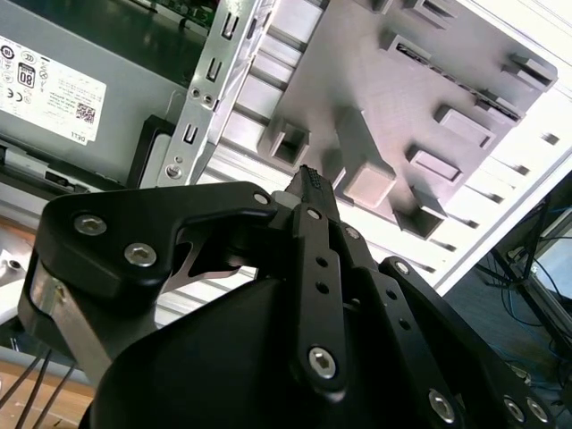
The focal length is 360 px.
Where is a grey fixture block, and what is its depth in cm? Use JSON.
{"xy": [448, 116], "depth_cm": 33.5}
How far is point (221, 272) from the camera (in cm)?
11.6
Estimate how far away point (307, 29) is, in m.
0.317
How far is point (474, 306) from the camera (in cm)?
158.9
